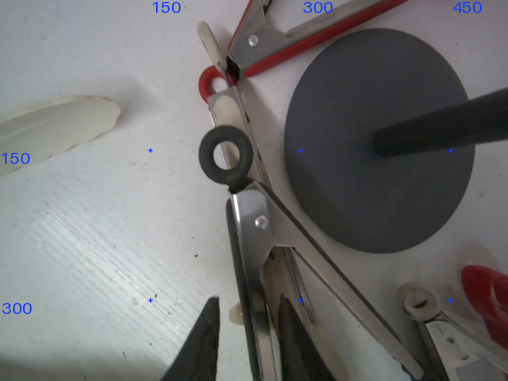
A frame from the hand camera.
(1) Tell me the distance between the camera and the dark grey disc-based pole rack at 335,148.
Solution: roughly 14.2 cm
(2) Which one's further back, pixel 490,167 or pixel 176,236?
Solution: pixel 490,167
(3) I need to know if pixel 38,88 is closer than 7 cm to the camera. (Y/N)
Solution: N
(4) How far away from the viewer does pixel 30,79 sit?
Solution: roughly 11.4 cm
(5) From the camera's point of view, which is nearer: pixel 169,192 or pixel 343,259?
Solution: pixel 169,192
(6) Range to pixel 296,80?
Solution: roughly 14.0 cm
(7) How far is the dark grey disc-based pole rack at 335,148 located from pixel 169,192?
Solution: roughly 10.9 cm
